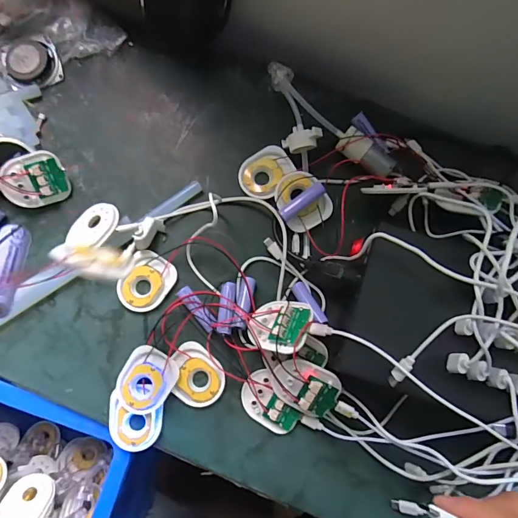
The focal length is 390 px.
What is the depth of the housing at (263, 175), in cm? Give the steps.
Edge pixels: (244, 192), (285, 151)
Real size ≈ 5.9 cm
Apparent size = sqrt((285 - 244)^2 + (192 - 151)^2) = 58 px
Distance = focal length * real size / apparent size = 390 * 5.9 / 58 = 39.7 cm
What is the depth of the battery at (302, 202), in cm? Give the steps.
Edge pixels: (281, 217), (323, 185)
Real size ≈ 5.3 cm
Apparent size = sqrt((323 - 281)^2 + (217 - 185)^2) = 53 px
Distance = focal length * real size / apparent size = 390 * 5.3 / 53 = 39.0 cm
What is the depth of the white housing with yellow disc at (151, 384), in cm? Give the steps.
Edge pixels: (163, 352), (128, 410)
Real size ≈ 6.3 cm
Apparent size = sqrt((163 - 128)^2 + (410 - 352)^2) = 68 px
Distance = focal length * real size / apparent size = 390 * 6.3 / 68 = 36.1 cm
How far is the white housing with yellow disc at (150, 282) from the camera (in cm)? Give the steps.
Edge pixels: (163, 257), (128, 309)
Real size ≈ 6.1 cm
Apparent size = sqrt((163 - 128)^2 + (309 - 257)^2) = 63 px
Distance = focal length * real size / apparent size = 390 * 6.1 / 63 = 37.8 cm
